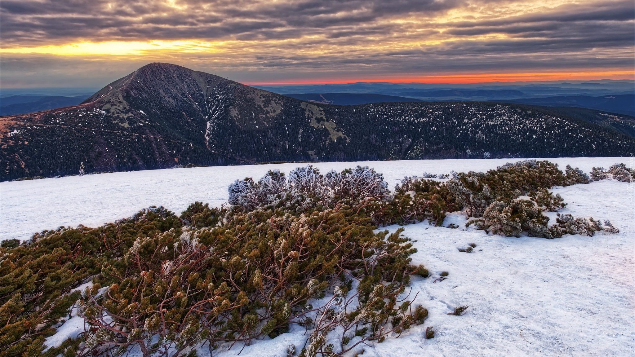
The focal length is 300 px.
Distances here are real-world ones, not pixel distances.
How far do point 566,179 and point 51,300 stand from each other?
12.3m

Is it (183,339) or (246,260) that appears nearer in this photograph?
(183,339)

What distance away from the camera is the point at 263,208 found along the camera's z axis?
6402mm

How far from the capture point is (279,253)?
142 inches

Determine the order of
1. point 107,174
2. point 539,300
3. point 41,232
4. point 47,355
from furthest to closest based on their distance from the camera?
point 107,174 → point 41,232 → point 539,300 → point 47,355

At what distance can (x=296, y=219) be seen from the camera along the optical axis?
4.94m

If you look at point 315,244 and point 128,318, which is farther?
point 315,244

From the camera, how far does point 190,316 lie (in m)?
2.81

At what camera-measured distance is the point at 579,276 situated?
3713 millimetres

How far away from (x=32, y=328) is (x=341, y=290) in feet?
9.75

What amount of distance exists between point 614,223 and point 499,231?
87.7 inches

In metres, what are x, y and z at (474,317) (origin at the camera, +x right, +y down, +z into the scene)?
(1.60, 1.42, 3.07)

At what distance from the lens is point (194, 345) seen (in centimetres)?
272

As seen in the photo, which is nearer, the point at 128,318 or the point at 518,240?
the point at 128,318

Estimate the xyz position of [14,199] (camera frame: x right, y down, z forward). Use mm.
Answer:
(-10689, 739, 10648)

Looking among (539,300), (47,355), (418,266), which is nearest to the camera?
(47,355)

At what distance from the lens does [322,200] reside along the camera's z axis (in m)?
7.22

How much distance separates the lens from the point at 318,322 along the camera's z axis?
3.18 metres

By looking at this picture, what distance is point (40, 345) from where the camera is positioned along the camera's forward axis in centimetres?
253

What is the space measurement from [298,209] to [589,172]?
422 inches

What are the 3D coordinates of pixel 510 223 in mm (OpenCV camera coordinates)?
(3245, 753, 5070)

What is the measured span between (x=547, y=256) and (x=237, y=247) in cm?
439

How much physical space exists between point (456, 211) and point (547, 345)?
461 centimetres
